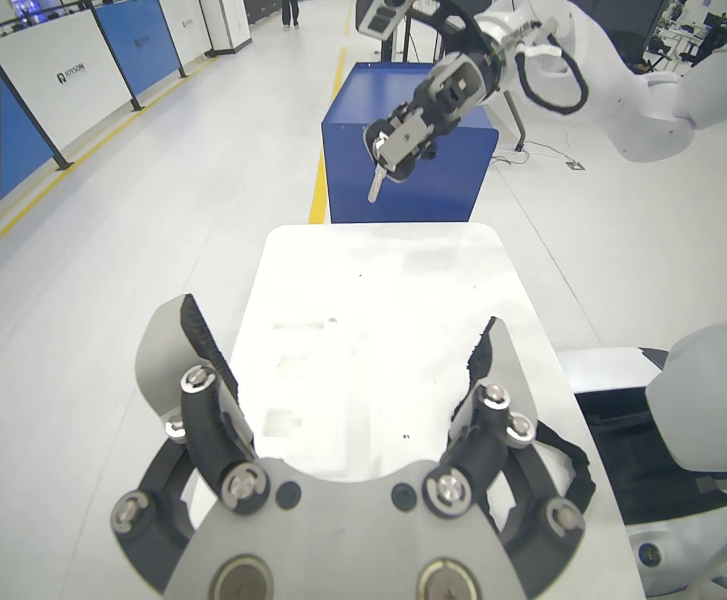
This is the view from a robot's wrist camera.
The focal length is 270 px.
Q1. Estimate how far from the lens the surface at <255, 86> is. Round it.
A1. Approx. 339 centimeters.

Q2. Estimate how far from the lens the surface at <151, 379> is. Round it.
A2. Approx. 8 centimeters.

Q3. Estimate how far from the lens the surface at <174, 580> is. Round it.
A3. Approx. 4 centimeters.

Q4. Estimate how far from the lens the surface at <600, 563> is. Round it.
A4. Approx. 30 centimeters.

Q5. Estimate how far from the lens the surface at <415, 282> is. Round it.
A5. Approx. 60 centimeters.

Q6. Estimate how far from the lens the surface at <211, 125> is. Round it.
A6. Approx. 271 centimeters.

